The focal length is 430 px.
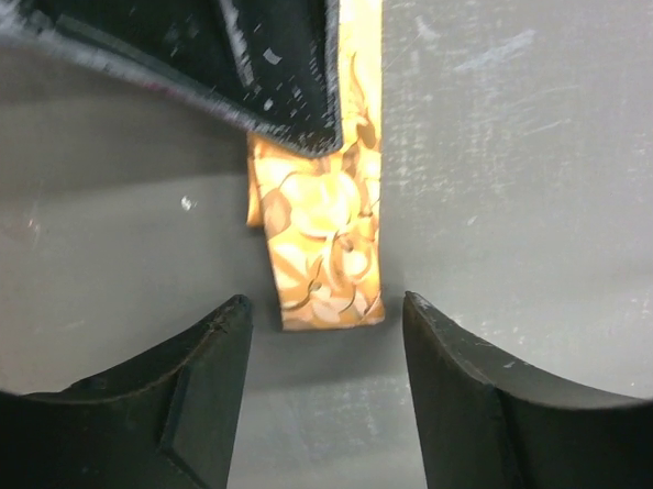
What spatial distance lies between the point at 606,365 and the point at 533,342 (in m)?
0.031

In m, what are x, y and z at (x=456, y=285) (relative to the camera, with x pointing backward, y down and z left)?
(-0.156, 0.015, -0.047)

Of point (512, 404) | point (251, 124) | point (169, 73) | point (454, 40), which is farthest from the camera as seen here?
point (454, 40)

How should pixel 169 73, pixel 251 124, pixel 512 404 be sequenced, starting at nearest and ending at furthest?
pixel 512 404
pixel 169 73
pixel 251 124

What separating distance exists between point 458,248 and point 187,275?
9.7 cm

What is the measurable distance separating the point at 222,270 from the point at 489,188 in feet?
0.321

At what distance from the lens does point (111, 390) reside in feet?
0.232

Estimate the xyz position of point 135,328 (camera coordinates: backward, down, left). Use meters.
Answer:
(-0.153, 0.030, 0.069)

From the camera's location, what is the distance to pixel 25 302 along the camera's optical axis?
150mm

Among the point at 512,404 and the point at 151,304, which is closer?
the point at 512,404

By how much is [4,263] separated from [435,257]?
0.151 metres

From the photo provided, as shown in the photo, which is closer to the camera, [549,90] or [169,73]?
[169,73]

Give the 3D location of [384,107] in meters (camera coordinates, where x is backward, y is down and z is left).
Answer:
(-0.144, -0.046, -0.019)

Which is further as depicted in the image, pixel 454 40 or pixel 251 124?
pixel 454 40

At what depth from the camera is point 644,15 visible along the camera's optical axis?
0.142 meters

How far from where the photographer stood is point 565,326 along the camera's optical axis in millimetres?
160

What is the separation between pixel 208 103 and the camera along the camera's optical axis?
0.106 m

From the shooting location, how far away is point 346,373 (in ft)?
0.525

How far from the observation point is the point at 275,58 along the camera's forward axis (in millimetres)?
106

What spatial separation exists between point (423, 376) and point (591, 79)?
115mm

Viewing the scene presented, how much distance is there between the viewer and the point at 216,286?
15.2cm

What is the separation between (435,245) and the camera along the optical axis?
0.501 feet

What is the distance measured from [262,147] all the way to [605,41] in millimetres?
119
